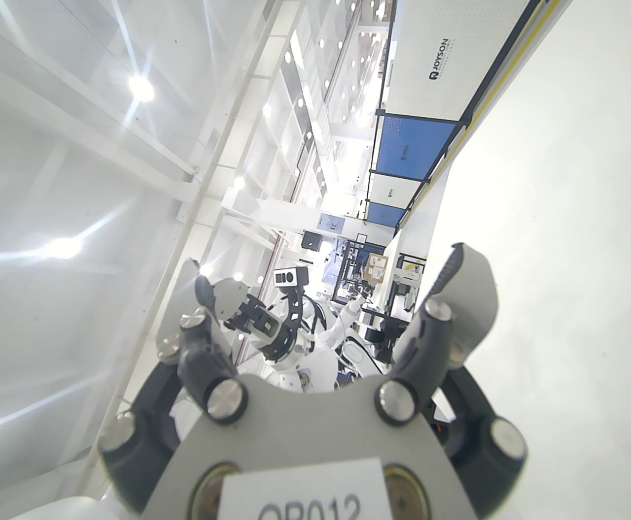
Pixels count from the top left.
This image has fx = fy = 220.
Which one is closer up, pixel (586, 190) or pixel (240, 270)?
pixel (586, 190)
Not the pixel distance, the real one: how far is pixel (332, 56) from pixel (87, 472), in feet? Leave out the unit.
28
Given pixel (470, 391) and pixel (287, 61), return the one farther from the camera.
pixel (287, 61)
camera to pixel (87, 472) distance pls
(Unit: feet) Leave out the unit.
10
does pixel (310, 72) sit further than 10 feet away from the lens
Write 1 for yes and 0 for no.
1
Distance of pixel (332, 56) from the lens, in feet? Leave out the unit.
16
